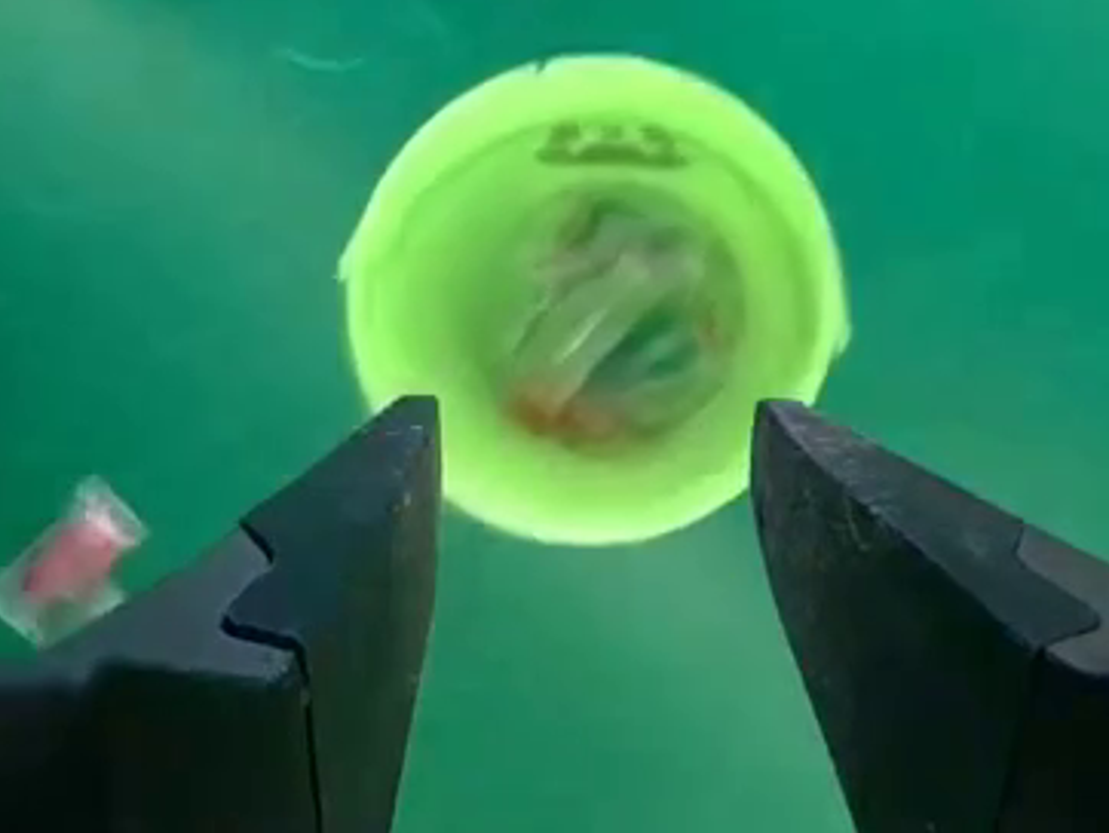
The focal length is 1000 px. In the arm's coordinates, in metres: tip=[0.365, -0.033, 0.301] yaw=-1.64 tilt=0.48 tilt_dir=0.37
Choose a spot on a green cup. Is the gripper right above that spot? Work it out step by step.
Green cup: at (577, 124)
Spot straight below the gripper: (712, 390)
Gap right in the picture ≈ -0.045 m
Gap up in the picture ≈ 0.093 m
Picture right, in the arm's axes = (cos(yaw), sin(yaw)) = (cos(-1.64), sin(-1.64)) = (-0.069, -0.998)
Picture up, in the arm's axes = (-sin(yaw), cos(yaw)) = (0.998, -0.069)
Move = gap right × picture right + gap up × picture up = -0.045 × (-0.069, -0.998) + 0.093 × (0.998, -0.069) = (0.096, 0.038) m
Target = tip + move = (0.365, -0.033) + (0.096, 0.038) = (0.461, 0.005) m
Length of the move = √(0.096² + 0.038²) = 0.103 m
Lined up (within 0.02 m)? 0.103 ≥ 0.02, so no
